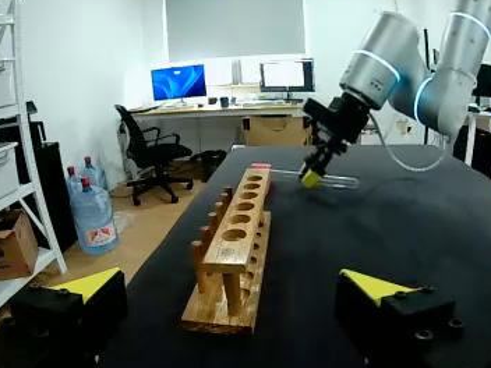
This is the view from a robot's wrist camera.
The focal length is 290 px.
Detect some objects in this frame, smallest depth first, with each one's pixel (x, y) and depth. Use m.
wooden test tube rack: [229, 255], 0.230 m
large blue water bottle: [91, 207], 1.628 m
cardboard box: [262, 130], 2.074 m
black office chair: [144, 152], 2.288 m
computer monitor: [282, 75], 2.848 m
computer monitor: [183, 81], 2.985 m

